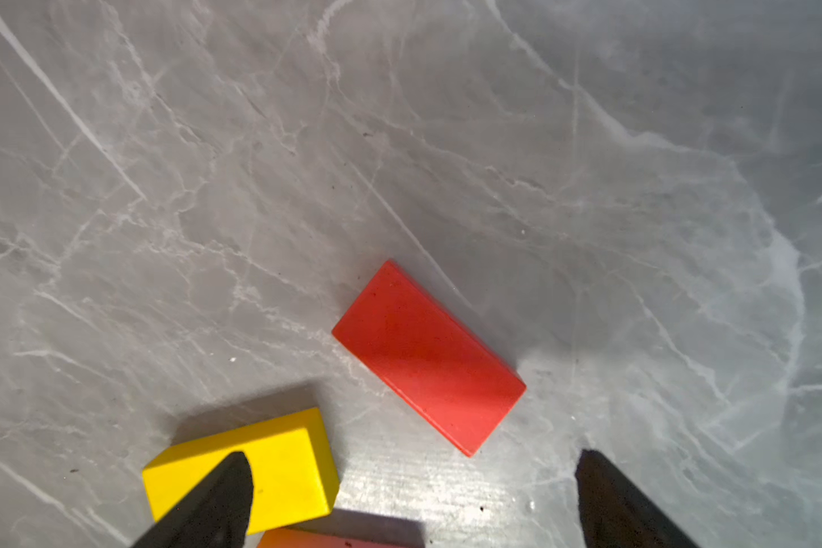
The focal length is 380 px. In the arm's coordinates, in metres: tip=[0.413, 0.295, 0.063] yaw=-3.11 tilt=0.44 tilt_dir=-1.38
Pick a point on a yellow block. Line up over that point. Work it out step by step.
Yellow block: at (287, 454)
Where the gripper would land: (417, 415)
Offset right in the picture ≈ -0.043 m
Offset up in the picture ≈ -0.014 m
Picture right, in the arm's axes = (cos(yaw), sin(yaw)) = (cos(-3.11), sin(-3.11)) = (-1.000, -0.032)
Picture up, in the arm's axes = (-sin(yaw), cos(yaw)) = (0.032, -1.000)
Move = offset right * picture right + offset up * picture up = -0.043 * (-1.000, -0.032) + (-0.014) * (0.032, -1.000) = (0.043, 0.015) m
Goal = tip + move = (0.413, 0.295) + (0.043, 0.015) = (0.456, 0.310) m
Distance to move = sqrt(0.043^2 + 0.015^2) = 0.046 m
Already lined up (within 0.02 m)? 0.046 >= 0.02, so no
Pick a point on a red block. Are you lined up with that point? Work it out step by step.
Red block: at (428, 356)
Where the gripper would land: (417, 415)
Offset right in the picture ≈ 0.004 m
Offset up in the picture ≈ 0.018 m
Picture right, in the arm's axes = (cos(yaw), sin(yaw)) = (cos(-3.11), sin(-3.11)) = (-1.000, -0.032)
Picture up, in the arm's axes = (-sin(yaw), cos(yaw)) = (0.032, -1.000)
Move = offset right * picture right + offset up * picture up = 0.004 * (-1.000, -0.032) + 0.018 * (0.032, -1.000) = (-0.003, -0.018) m
Goal = tip + move = (0.413, 0.295) + (-0.003, -0.018) = (0.410, 0.277) m
Distance to move = sqrt((-0.003)^2 + (-0.018)^2) = 0.018 m
Lined up (within 0.02 m)? 0.018 < 0.02, so yes
